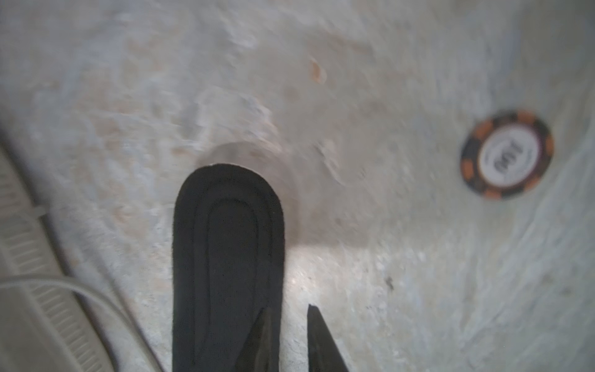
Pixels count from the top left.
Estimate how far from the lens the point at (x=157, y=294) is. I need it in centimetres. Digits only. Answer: 14.3
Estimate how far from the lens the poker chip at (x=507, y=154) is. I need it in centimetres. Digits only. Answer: 10.6
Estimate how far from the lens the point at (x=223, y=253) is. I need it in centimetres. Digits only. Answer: 12.4
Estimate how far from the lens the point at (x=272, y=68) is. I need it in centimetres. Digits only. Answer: 10.9
